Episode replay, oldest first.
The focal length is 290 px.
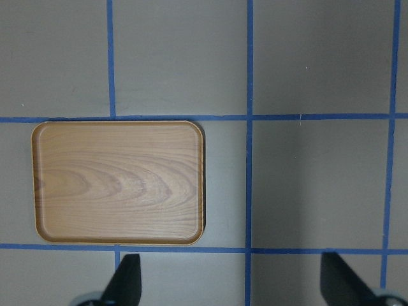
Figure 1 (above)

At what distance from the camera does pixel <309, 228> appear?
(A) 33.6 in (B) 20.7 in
B
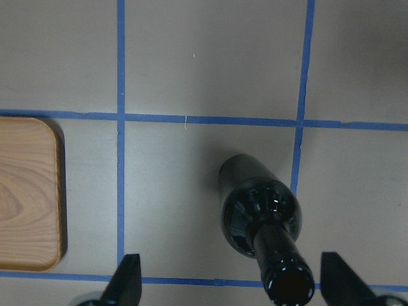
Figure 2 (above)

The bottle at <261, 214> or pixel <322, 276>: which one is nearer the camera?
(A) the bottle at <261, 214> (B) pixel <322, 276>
B
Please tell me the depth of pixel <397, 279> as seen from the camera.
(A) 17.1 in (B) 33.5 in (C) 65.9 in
A
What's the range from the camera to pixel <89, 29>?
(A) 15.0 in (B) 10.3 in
A
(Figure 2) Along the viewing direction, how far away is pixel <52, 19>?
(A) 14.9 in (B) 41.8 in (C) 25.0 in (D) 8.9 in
A
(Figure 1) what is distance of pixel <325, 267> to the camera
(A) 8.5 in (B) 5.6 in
B
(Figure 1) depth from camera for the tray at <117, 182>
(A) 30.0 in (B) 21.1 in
B
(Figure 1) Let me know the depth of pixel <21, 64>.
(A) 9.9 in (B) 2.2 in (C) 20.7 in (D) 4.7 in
C
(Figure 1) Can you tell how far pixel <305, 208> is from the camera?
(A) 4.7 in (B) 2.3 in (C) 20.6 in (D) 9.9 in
C
